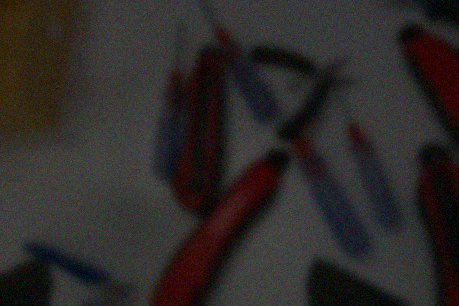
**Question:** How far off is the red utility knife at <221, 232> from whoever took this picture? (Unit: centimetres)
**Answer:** 36.8 cm

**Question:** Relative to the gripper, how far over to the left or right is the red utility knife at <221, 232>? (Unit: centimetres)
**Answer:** 3.3 cm right

